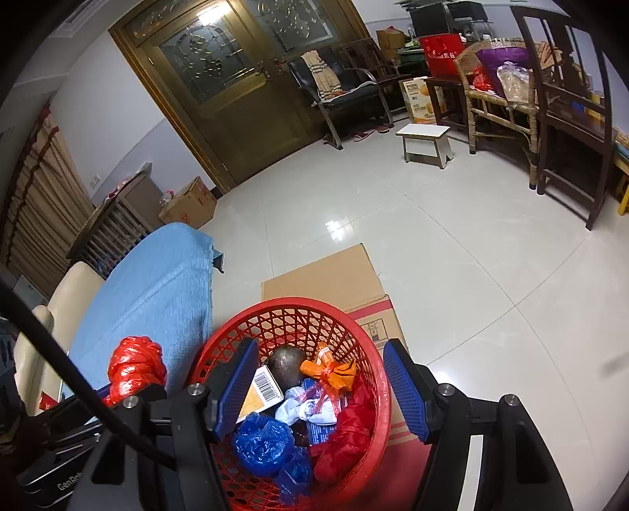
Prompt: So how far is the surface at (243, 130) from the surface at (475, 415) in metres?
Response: Roughly 2.69 m.

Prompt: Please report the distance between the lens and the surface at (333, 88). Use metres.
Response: Roughly 1.78 m.

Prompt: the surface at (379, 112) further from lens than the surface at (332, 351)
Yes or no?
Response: Yes.

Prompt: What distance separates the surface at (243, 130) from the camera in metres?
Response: Roughly 2.09 m.

